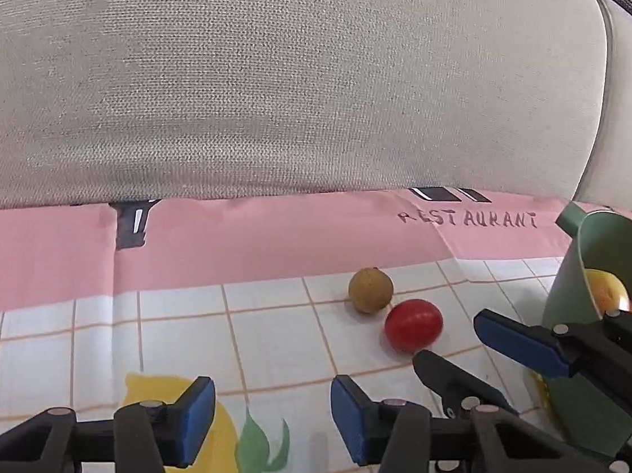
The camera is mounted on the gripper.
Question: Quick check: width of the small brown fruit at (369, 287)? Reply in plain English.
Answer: I'd say 2.5 centimeters.

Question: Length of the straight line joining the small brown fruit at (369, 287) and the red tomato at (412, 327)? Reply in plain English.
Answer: Roughly 3.3 centimeters.

